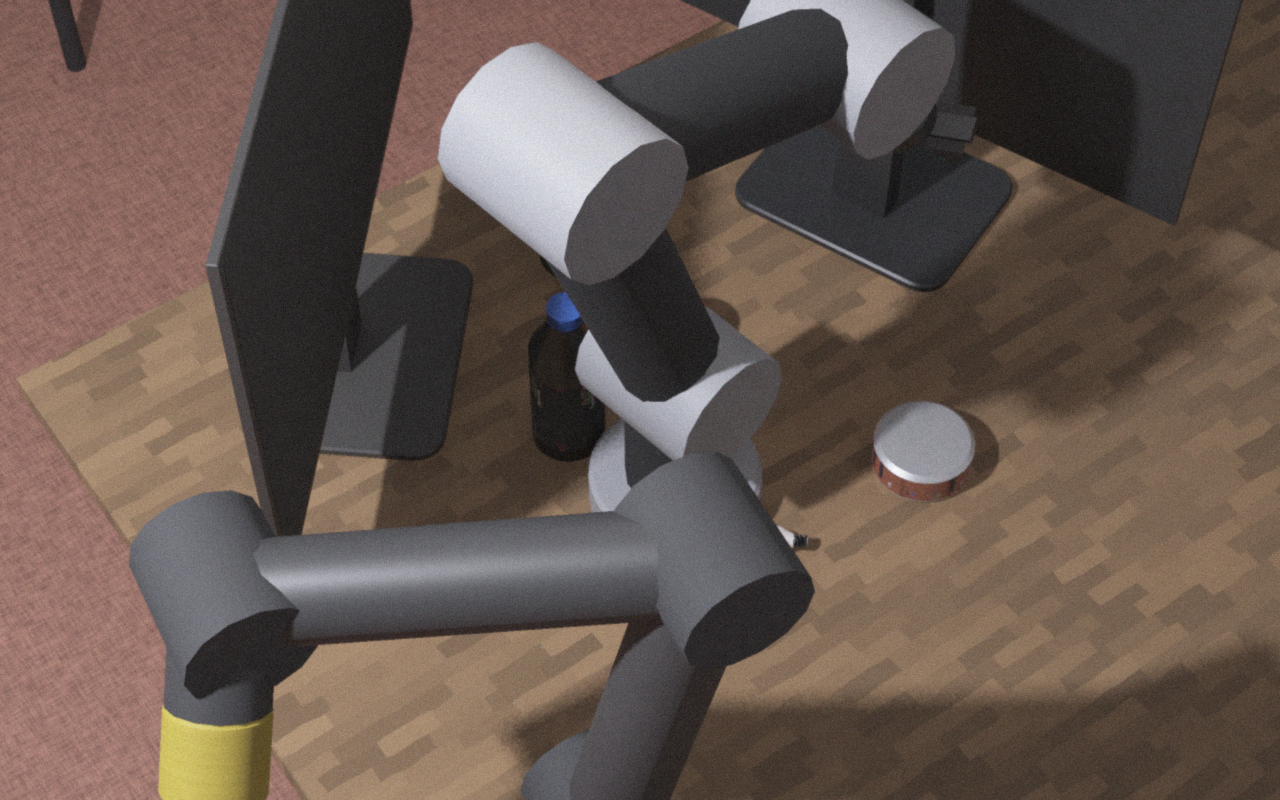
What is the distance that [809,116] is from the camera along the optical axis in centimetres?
158.0

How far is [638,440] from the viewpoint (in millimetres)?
1791

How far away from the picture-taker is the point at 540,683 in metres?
1.790

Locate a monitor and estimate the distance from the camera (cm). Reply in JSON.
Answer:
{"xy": [314, 259], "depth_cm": 171.4}

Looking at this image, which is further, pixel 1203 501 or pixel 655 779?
pixel 1203 501

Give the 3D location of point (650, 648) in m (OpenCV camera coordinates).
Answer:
(0.006, 0.149, 1.354)

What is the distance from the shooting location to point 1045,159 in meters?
1.938

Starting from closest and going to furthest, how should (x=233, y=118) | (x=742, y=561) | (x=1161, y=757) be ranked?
(x=742, y=561) < (x=1161, y=757) < (x=233, y=118)

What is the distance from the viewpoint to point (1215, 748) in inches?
69.25

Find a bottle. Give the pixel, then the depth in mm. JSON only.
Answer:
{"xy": [560, 388], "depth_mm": 1837}

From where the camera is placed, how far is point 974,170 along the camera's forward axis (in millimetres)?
2108

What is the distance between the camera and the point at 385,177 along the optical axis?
3.058 meters

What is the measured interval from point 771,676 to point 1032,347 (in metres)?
0.411

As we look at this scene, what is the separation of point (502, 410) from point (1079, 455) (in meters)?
0.494

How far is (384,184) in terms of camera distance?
10.008 feet

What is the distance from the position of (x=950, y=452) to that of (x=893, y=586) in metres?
0.126

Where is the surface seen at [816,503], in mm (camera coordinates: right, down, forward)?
(148, 87, 1895)

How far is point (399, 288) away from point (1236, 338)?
743 millimetres

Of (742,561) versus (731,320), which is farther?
(731,320)
